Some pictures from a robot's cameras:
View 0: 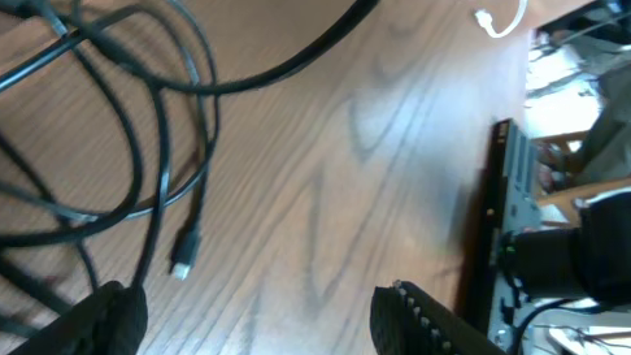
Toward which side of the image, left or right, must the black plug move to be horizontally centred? right
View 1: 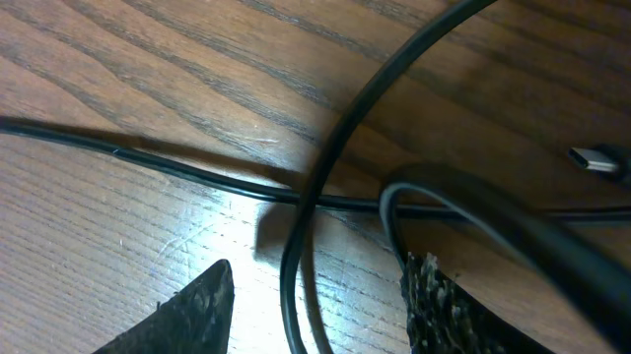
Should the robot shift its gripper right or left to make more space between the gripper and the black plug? left
